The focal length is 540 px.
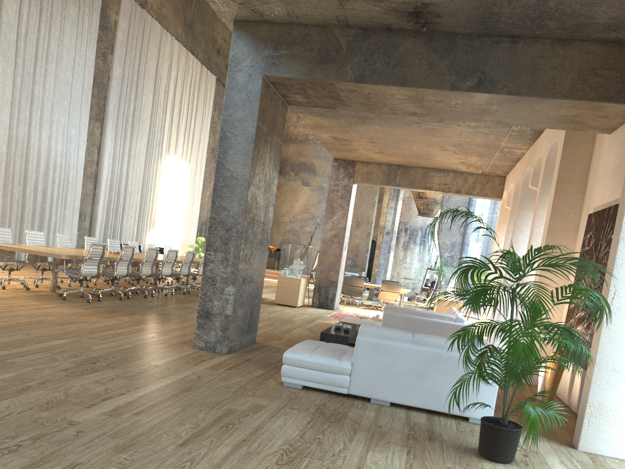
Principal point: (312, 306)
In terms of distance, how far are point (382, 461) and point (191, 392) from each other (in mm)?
1824

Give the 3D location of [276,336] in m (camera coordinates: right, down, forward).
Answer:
(-0.56, 0.45, 8.38)

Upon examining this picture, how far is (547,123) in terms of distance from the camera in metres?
6.37

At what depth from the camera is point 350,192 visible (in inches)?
538

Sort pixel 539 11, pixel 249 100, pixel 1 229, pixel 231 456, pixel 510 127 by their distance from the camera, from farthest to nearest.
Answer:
pixel 1 229
pixel 510 127
pixel 249 100
pixel 539 11
pixel 231 456

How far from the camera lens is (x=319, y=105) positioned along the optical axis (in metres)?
6.99

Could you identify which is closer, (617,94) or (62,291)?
(617,94)

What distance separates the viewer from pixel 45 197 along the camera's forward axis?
14.9 metres

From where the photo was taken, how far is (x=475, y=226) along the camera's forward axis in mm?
42623

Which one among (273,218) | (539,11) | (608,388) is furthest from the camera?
(273,218)

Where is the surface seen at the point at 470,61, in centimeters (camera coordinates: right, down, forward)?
(167, -259, 566)

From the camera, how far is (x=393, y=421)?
4654mm

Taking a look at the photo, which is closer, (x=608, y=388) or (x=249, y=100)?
(x=608, y=388)

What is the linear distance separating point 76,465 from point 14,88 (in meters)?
13.5

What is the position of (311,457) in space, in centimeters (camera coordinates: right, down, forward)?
(-1, 99, 354)

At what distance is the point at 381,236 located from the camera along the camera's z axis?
19590mm

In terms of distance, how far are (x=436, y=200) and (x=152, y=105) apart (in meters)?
10.8

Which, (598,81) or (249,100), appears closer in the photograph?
(598,81)

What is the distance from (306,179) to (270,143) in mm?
21167

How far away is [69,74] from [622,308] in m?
15.6

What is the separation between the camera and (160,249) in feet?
66.4

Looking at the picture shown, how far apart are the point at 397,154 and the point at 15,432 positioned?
10522 mm

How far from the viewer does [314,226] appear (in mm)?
27662
